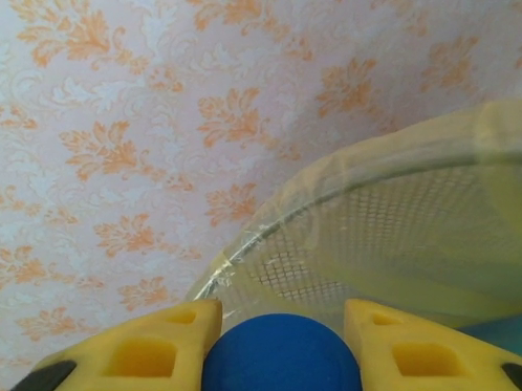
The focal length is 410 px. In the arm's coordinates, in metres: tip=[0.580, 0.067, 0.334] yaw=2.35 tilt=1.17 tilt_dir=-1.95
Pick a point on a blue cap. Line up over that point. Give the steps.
Blue cap: at (279, 366)
Going straight down, the gripper lands at: (288, 318)
Offset right in the picture ≈ 0.009 m, ignoring height (the point only appears left of the landing spot because of the viewpoint)
Offset up in the picture ≈ -0.012 m
Picture right, in the arm's axes = (cos(yaw), sin(yaw)) = (cos(2.35), sin(2.35)) = (-0.703, 0.711)
Picture up, in the arm's axes = (-sin(yaw), cos(yaw)) = (-0.711, -0.703)
Move = offset right · picture right + offset up · picture up = 0.009 · (-0.703, 0.711) + (-0.012) · (-0.711, -0.703) = (0.002, 0.015) m
Goal = tip + move = (0.580, 0.067) + (0.002, 0.015) = (0.582, 0.082) m
Distance to move = √(0.002² + 0.015²) = 0.015 m
Lined up to begin with (within 0.02 m)? 0.015 < 0.02, so yes
